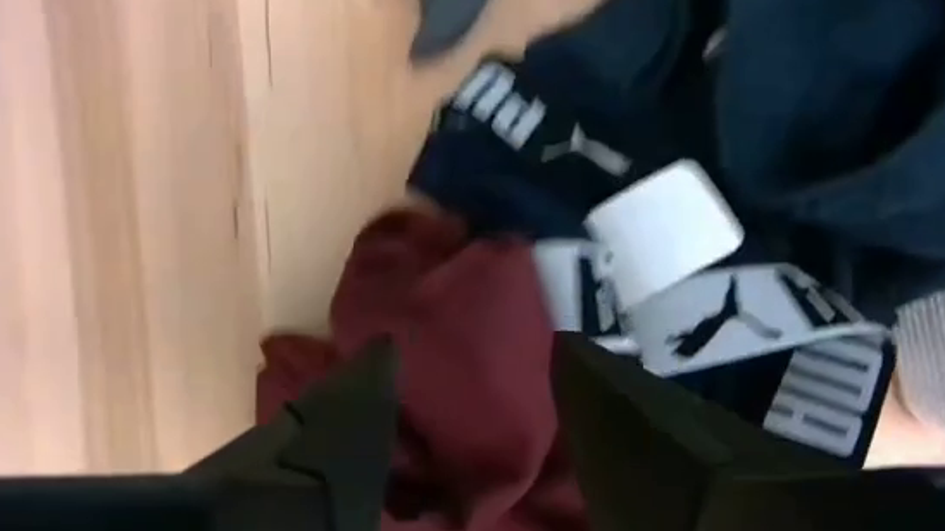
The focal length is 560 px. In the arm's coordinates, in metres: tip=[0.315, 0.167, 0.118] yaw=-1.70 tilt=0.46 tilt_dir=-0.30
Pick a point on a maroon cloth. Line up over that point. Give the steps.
Maroon cloth: pixel (437, 356)
Where the gripper would land: (467, 353)
Offset right in the image ≈ -0.007 m
Offset up in the image ≈ -0.001 m
Image right, in the arm's axes = (cos(yaw), sin(yaw)) = (cos(-1.70), sin(-1.70)) = (-0.129, -0.992)
Image up, in the arm's axes = (-sin(yaw), cos(yaw)) = (0.992, -0.129)
Move = offset right × image right + offset up × image up = -0.007 × (-0.129, -0.992) + (-0.001) × (0.992, -0.129) = (0.000, 0.007) m
New position = tip + move = (0.315, 0.167) + (0.000, 0.007) = (0.315, 0.174) m
Length of the move = √(0.000² + 0.007²) = 0.007 m
Lined up before the move (within 0.02 m)? 0.007 < 0.02, so yes
